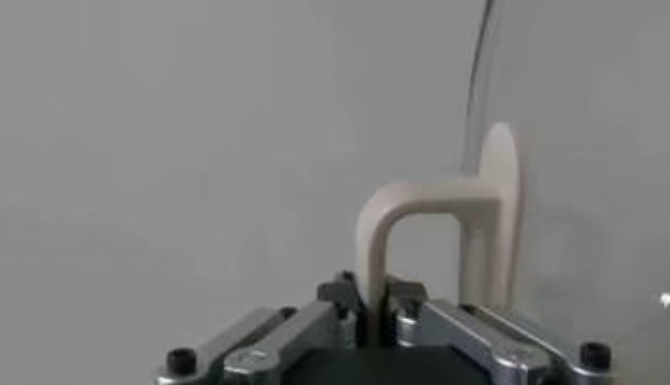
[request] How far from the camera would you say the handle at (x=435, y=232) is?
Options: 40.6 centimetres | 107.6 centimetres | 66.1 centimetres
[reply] 66.1 centimetres
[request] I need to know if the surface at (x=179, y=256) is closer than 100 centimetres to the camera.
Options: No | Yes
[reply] Yes
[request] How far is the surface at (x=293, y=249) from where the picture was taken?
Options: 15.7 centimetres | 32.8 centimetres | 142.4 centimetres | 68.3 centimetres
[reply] 68.3 centimetres
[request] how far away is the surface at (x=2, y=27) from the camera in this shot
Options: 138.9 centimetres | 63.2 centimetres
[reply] 63.2 centimetres
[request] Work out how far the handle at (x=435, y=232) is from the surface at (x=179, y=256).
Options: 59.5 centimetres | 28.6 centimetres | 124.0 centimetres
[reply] 28.6 centimetres
